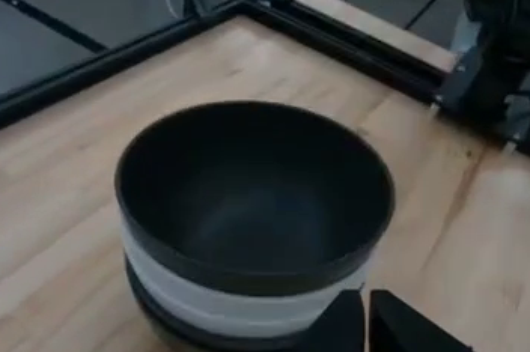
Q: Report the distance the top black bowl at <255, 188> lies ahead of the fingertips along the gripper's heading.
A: 22.2 centimeters
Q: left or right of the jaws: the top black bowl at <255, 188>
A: left
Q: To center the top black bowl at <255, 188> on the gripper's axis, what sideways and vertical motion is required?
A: left by 5.7 centimeters; down by 2.8 centimeters
